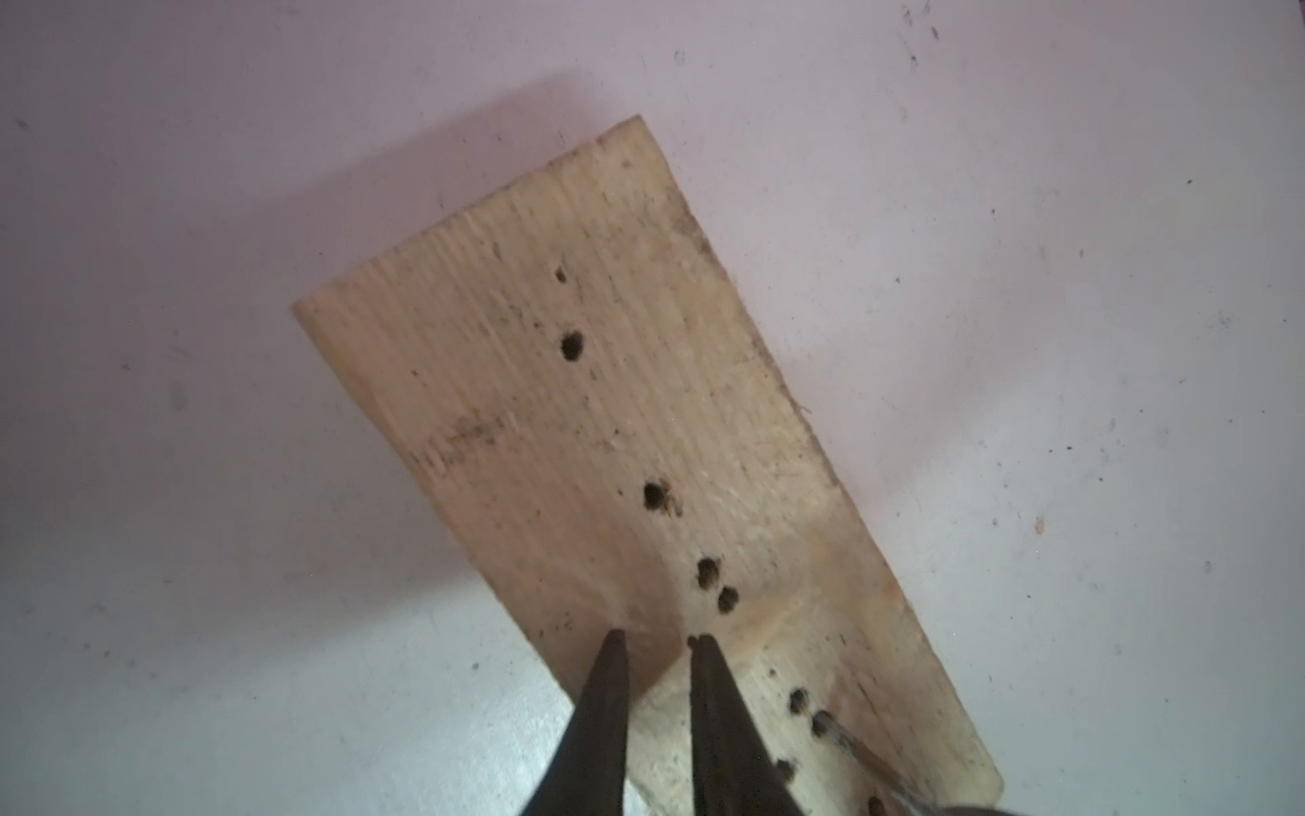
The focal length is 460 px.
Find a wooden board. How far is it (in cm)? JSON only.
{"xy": [537, 440], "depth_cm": 9.6}
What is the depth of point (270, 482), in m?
0.113
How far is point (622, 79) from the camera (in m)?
0.139
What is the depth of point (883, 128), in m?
0.169
